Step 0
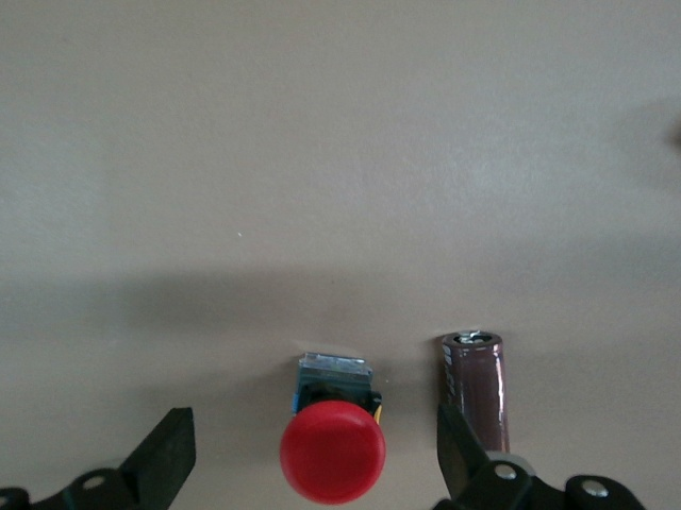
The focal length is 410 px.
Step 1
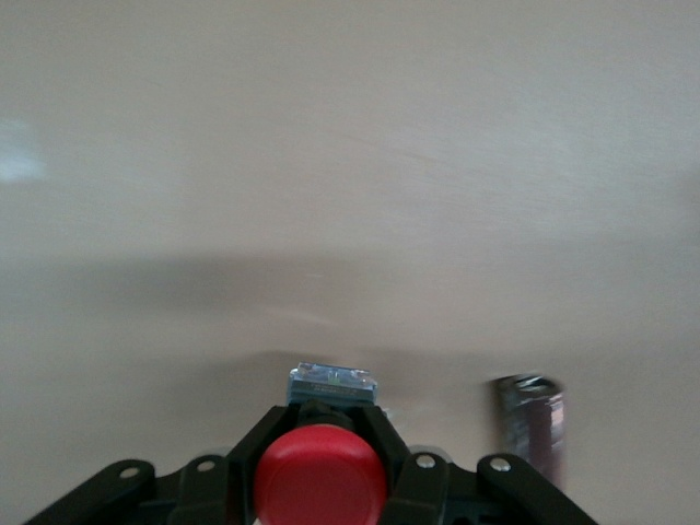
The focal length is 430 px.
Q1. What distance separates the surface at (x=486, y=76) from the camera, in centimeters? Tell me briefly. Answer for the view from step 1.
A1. Roughly 23.0 centimetres from the viewpoint.

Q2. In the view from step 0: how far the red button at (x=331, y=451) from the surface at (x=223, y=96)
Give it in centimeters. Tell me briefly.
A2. roughly 17.4 centimetres

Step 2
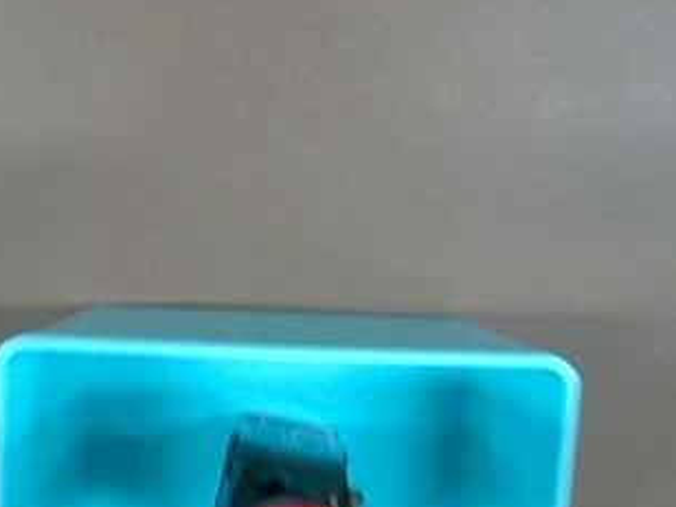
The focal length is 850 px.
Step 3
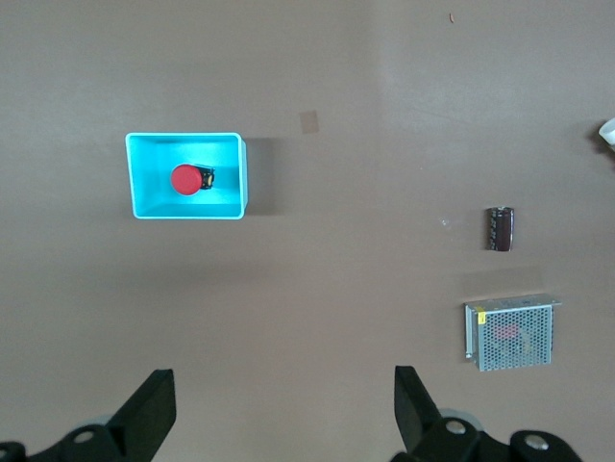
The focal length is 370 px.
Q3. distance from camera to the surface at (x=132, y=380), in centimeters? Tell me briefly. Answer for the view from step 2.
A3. I'd say 28.5 centimetres.

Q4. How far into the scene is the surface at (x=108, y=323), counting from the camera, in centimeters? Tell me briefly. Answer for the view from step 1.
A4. Looks like 24.3 centimetres.

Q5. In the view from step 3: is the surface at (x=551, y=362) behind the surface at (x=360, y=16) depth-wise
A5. yes

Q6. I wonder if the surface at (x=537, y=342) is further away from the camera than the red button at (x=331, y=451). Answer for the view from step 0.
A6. yes

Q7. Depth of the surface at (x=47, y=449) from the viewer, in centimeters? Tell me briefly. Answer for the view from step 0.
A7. Roughly 22.0 centimetres.

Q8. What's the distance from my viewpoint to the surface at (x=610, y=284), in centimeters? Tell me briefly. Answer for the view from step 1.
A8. Around 24.6 centimetres.

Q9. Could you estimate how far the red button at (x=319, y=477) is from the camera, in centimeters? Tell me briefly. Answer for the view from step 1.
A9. The depth is 10.6 centimetres.

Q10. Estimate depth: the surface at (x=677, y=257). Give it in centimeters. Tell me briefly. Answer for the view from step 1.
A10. Close to 24.5 centimetres.

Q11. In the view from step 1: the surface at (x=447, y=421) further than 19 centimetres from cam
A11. yes

